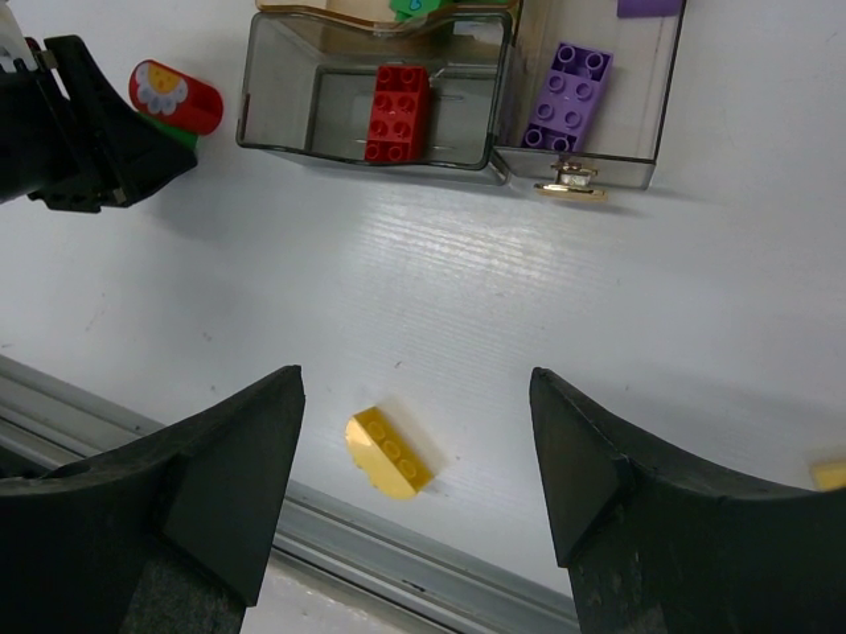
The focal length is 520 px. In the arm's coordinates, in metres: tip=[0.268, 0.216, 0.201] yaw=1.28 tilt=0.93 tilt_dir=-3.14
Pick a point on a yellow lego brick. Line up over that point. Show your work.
Yellow lego brick: pixel (394, 469)
Going straight down, the gripper lands at: (535, 344)
Gap right in the image ≈ -0.082 m
Gap up in the image ≈ -0.079 m
Image right, in the arm's axes = (cos(yaw), sin(yaw)) = (cos(1.28), sin(1.28)) = (0.287, 0.958)
Image up, in the arm's axes = (-sin(yaw), cos(yaw)) = (-0.958, 0.287)
Move = gap right · image right + gap up · image up = -0.082 · (0.287, 0.958) + (-0.079) · (-0.958, 0.287) = (0.052, -0.101) m
Goal = tip + move = (0.268, 0.216) + (0.052, -0.101) = (0.320, 0.115) m
Distance to move = √(0.052² + (-0.101)²) = 0.114 m
Already lined up (within 0.02 m)? 0.114 ≥ 0.02, so no
